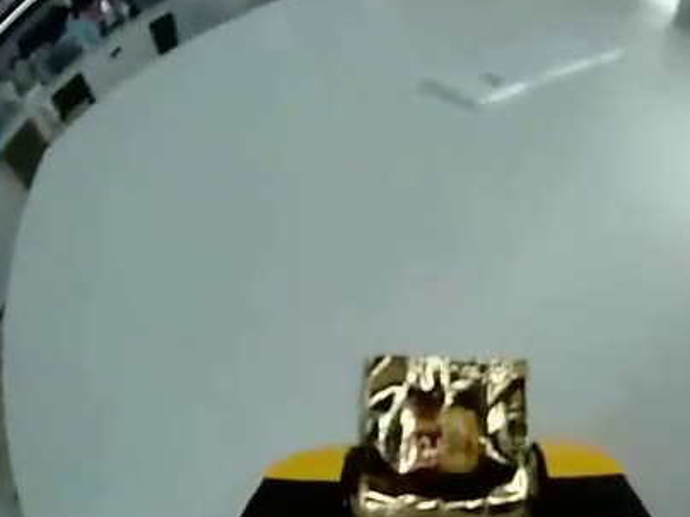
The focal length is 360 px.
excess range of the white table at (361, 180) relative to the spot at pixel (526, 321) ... 68mm
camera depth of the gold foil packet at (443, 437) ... 107mm
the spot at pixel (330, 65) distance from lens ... 307mm
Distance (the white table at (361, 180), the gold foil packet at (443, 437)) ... 143mm
